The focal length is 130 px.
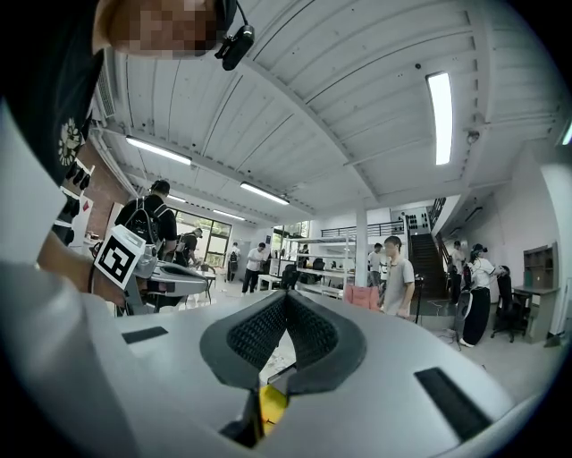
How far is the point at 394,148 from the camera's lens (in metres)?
1.418

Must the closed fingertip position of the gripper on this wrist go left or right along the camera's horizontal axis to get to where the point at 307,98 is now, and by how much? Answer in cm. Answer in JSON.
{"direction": "right", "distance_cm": 22.2}

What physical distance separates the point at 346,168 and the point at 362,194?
41.97 inches

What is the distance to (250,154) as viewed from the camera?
2.194 metres

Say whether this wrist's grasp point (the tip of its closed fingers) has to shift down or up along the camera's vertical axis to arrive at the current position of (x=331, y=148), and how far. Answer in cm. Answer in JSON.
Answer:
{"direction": "up", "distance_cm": 107.0}

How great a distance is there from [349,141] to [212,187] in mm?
3624

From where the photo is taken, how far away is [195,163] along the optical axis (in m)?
2.185

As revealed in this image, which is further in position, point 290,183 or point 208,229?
point 208,229

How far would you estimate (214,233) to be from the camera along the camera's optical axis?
195.79 inches

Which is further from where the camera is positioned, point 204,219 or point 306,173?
point 204,219

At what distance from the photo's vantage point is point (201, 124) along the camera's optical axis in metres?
1.567

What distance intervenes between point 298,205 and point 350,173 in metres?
1.802

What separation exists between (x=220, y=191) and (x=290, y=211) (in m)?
2.400

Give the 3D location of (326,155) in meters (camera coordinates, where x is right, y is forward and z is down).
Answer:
(0.632, 2.015, -1.127)

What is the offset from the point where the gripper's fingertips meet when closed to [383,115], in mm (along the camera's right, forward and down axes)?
(1146, 1034, -1343)

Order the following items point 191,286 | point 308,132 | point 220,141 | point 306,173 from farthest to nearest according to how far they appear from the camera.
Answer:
point 306,173
point 220,141
point 308,132
point 191,286

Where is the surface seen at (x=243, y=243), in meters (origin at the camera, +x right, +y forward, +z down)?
(-1.823, 5.408, 0.790)

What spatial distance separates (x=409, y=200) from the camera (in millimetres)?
2335

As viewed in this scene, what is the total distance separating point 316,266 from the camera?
4625 millimetres

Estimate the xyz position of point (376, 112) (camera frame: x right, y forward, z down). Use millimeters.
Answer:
(1033, 1130, -1305)

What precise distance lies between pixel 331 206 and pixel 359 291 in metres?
2.401

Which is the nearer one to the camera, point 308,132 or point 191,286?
point 191,286

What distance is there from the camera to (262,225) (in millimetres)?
5450

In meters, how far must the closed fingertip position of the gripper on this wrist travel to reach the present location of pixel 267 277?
3.384

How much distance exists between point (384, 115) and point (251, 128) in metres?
1.746

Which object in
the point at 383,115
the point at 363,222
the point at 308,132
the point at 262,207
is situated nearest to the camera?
the point at 383,115

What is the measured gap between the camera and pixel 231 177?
2630mm
